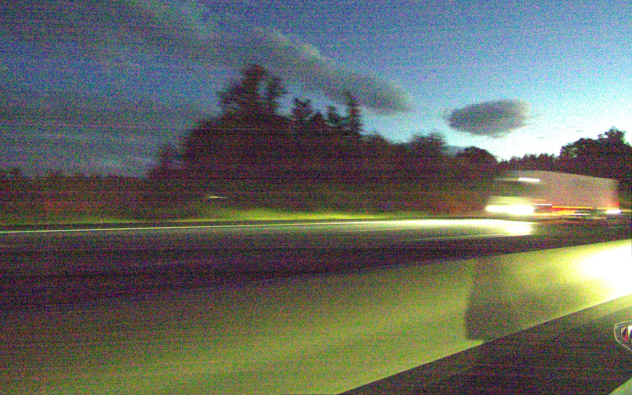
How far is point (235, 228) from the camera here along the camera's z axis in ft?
50.6

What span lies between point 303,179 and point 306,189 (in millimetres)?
6009

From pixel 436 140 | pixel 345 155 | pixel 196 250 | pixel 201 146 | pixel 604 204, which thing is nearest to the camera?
pixel 196 250

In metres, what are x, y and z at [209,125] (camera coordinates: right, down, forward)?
(-15.25, -9.92, 45.33)

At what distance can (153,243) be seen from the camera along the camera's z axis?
10372 millimetres

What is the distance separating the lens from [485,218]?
28769mm

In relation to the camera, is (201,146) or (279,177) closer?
(279,177)

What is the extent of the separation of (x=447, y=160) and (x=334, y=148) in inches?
1039

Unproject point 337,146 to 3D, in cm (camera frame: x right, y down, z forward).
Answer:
(316, -844, 5341)

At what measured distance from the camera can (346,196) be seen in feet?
105

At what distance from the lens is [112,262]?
7484 millimetres

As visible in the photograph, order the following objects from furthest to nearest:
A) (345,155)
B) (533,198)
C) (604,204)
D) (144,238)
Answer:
(345,155)
(604,204)
(533,198)
(144,238)

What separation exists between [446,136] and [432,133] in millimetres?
2896

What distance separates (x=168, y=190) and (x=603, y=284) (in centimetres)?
2581

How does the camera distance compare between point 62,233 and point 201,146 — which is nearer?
point 62,233

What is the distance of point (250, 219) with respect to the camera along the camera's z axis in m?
20.9

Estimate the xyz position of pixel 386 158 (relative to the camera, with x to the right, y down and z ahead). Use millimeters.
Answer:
(7699, -4576, 36844)

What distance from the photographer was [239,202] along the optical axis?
84.8ft

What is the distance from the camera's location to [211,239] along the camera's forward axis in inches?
454

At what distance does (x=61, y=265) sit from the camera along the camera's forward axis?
7132 millimetres

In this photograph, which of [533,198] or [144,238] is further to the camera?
[533,198]

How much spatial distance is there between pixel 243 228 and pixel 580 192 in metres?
32.0

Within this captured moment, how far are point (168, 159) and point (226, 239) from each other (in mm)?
37332
